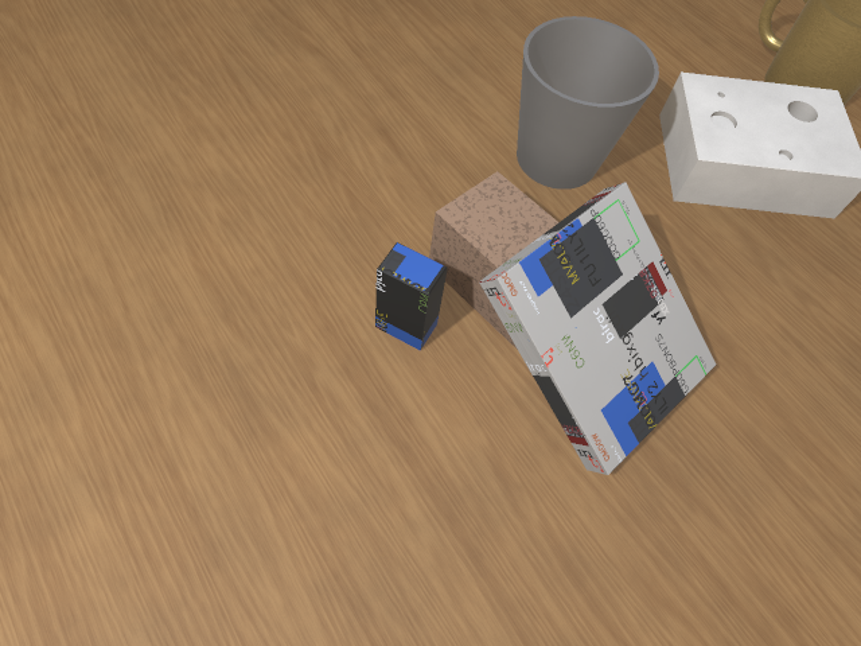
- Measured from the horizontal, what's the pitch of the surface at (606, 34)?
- 81 deg
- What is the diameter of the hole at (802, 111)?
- 0.023 m
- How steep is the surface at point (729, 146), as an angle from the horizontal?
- 0 deg
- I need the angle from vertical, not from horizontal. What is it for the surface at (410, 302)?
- 0 deg
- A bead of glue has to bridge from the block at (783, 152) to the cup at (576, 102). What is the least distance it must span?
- 0.049 m
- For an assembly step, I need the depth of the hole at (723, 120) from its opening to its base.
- 0.004 m
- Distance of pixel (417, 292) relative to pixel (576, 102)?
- 0.161 m
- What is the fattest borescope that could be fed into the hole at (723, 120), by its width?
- 0.019 m
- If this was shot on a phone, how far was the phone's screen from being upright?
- 59 deg
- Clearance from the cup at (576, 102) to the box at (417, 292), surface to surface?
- 0.137 m
